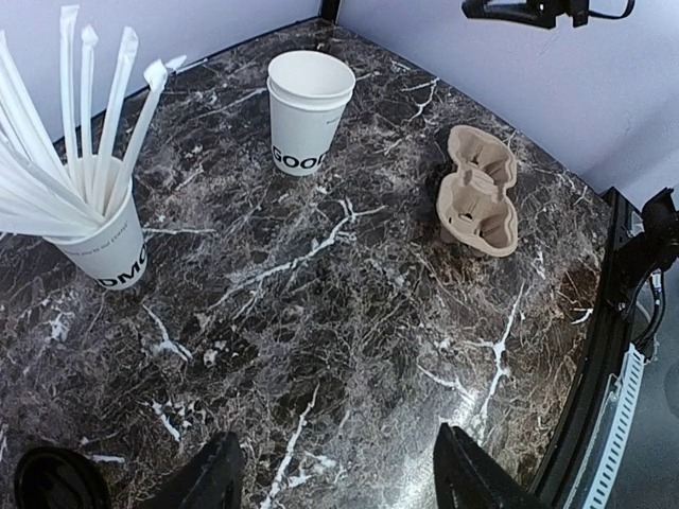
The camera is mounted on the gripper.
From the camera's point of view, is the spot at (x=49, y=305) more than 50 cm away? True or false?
false
